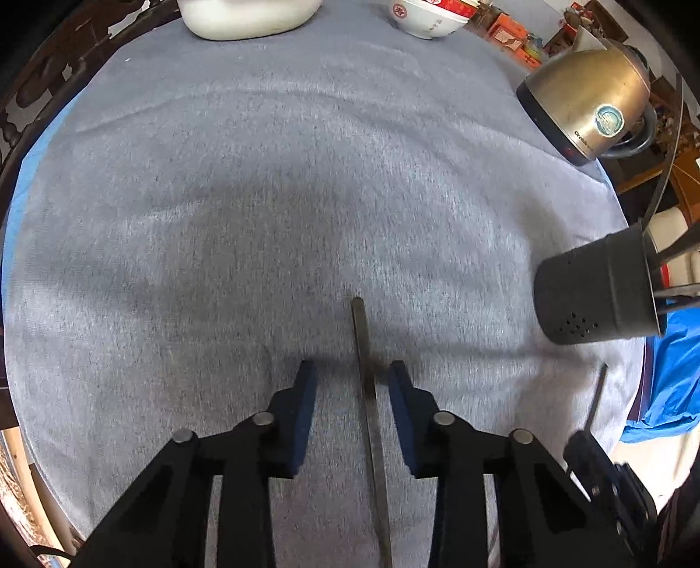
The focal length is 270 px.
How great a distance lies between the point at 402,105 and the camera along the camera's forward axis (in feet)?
0.565

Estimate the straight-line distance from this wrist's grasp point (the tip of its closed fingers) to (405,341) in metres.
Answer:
0.034

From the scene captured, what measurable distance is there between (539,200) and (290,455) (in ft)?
0.885

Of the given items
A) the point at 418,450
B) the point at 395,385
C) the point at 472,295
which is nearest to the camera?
the point at 418,450

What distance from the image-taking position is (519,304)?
0.537ft

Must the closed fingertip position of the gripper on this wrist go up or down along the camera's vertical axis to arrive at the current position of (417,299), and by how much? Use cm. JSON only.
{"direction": "up", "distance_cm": 3.5}

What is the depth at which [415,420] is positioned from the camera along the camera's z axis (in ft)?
0.262

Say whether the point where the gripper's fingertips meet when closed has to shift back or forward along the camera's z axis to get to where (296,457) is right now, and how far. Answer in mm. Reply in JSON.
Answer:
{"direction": "back", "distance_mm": 66}

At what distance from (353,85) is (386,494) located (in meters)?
0.288

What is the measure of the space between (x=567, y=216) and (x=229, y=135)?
0.317 metres

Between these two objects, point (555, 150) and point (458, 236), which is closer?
point (458, 236)

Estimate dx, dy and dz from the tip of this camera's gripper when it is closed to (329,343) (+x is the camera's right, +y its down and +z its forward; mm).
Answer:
(-10, -13, 0)

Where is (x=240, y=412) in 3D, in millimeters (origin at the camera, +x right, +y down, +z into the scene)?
(-53, 55, 116)

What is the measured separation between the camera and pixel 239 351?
0.120m

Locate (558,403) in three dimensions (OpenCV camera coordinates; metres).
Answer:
(0.178, 0.088, 0.163)

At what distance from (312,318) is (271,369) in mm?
32

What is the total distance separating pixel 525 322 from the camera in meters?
0.163

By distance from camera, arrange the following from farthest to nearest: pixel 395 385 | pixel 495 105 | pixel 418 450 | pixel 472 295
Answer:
pixel 495 105 > pixel 472 295 > pixel 395 385 > pixel 418 450

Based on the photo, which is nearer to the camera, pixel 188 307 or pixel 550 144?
pixel 188 307

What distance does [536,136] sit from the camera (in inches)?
8.77

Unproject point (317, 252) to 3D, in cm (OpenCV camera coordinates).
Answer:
(-1.6, -2.5, 13.7)

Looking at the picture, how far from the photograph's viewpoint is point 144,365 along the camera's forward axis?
0.349 ft

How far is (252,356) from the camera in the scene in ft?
0.399

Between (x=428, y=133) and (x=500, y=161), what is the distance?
7.4 cm

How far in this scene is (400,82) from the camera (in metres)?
0.179

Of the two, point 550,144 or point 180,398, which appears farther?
point 550,144

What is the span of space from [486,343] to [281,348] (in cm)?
12.1
